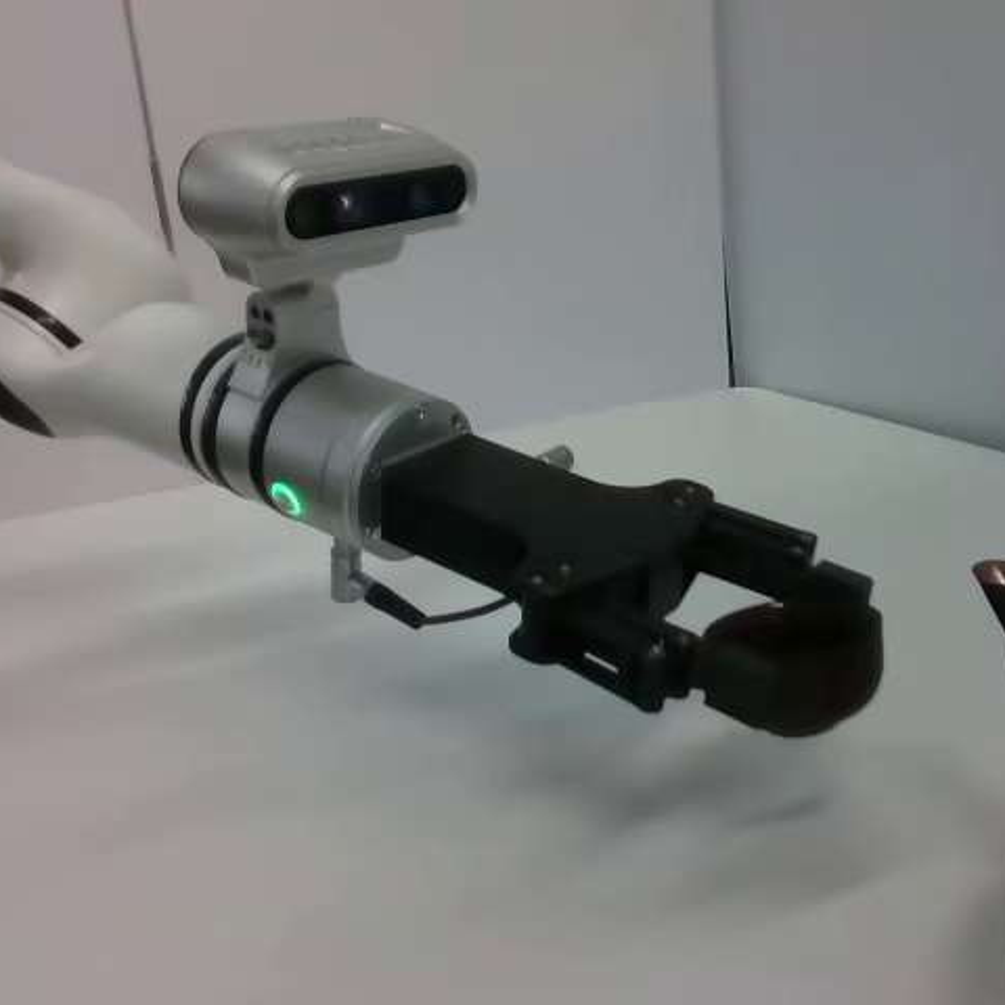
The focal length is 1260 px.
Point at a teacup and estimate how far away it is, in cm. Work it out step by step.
Pixel: (796, 660)
Edges: (788, 604), (788, 738)
Apparent size = 738 - 604 = 134 px
Actual size: about 3.8 cm
Depth = focal length * actual size / apparent size = 1260 * 3.8 / 134 = 35.7 cm
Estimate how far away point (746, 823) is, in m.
0.388
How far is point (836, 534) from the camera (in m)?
0.647
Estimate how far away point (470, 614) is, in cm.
56.4
